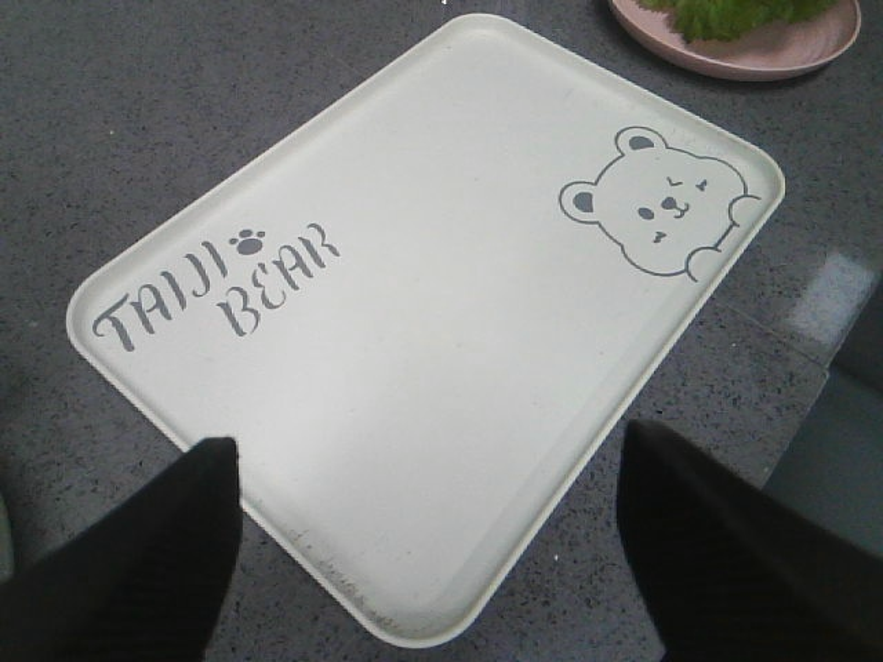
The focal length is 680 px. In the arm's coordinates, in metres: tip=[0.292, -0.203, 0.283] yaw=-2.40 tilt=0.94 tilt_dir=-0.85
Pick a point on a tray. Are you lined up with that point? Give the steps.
Tray: pixel (421, 304)
Spot straight below the gripper: (394, 625)
Offset right in the image: about 0.011 m
Offset up in the image: about 0.166 m
Image right, in the arm's axes = (cos(yaw), sin(yaw)) = (cos(-2.40), sin(-2.40)) = (-0.737, -0.675)
Image up, in the arm's axes = (-sin(yaw), cos(yaw)) = (0.675, -0.737)
Move = offset right * image right + offset up * image up = 0.011 * (-0.737, -0.675) + 0.166 * (0.675, -0.737) = (0.104, -0.130) m
Goal = tip + move = (0.292, -0.203) + (0.104, -0.130) = (0.396, -0.333) m
Distance to move = sqrt(0.104^2 + (-0.130)^2) = 0.166 m
Lined up (within 0.02 m)? 0.166 >= 0.02, so no
